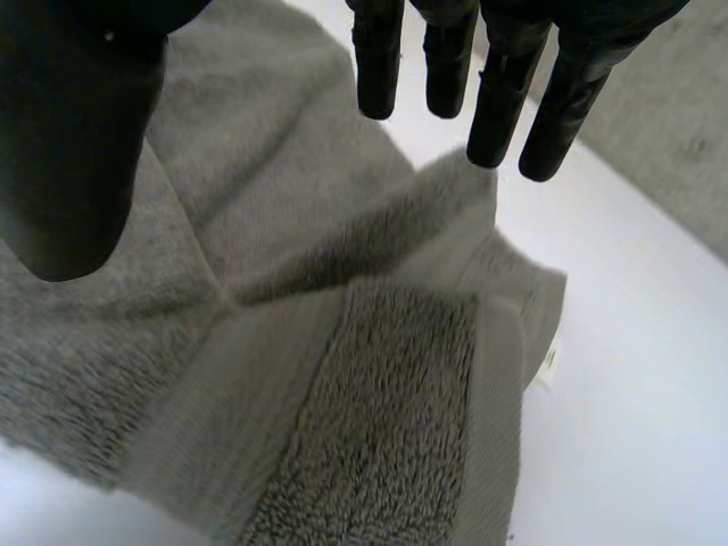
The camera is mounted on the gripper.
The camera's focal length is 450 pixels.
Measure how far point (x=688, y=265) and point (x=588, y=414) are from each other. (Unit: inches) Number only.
10.7
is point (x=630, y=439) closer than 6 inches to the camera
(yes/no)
No.
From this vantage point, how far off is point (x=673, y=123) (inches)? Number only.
20.2
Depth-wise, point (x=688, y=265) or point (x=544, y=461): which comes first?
point (x=544, y=461)
